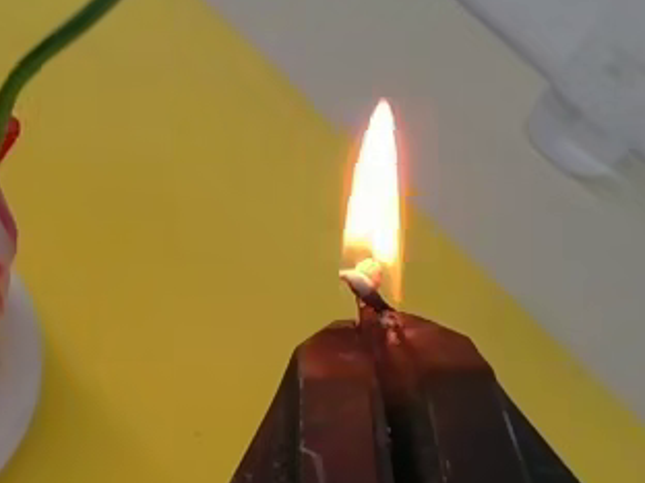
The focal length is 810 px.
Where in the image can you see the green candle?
[89,13]

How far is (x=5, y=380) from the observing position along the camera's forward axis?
221mm

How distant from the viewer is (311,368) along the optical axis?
0.079m

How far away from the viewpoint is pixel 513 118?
2.004ft

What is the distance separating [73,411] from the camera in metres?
0.243

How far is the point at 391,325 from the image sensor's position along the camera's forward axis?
0.089 meters

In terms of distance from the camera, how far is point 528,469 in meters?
0.068

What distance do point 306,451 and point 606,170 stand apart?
606mm

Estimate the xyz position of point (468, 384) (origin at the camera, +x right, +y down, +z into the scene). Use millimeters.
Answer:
(14, 13, 76)

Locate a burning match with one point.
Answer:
[369, 285]

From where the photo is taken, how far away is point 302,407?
2.89 inches

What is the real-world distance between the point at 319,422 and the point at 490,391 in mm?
17

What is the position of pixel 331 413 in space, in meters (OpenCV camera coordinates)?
(0.001, 0.015, 0.073)

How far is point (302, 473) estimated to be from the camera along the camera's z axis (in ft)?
0.218
